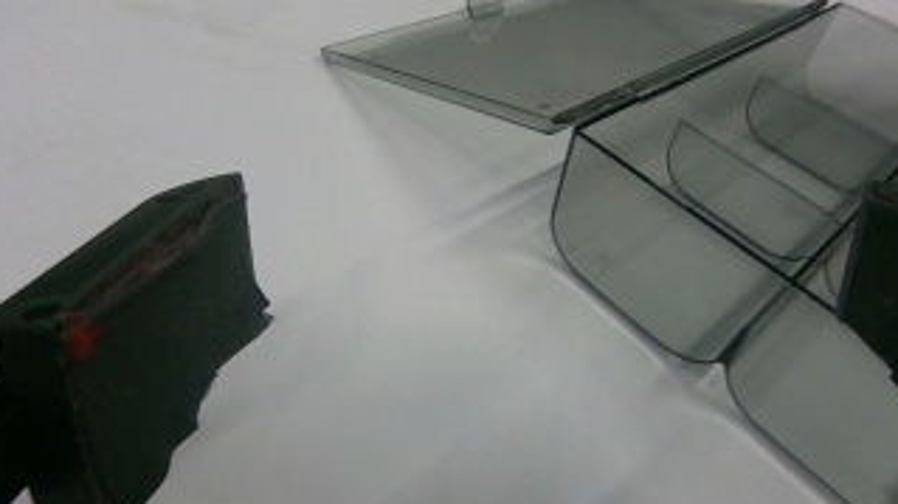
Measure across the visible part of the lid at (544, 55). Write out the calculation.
Physical size ≈ 14.9 cm
Endpoints: (345, 66), (744, 46)
Size in the image = √((744 − 345)² + (66 − 46)²) = 400 px
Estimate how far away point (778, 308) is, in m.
0.13
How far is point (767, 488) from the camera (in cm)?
14.0
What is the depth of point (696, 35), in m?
0.31
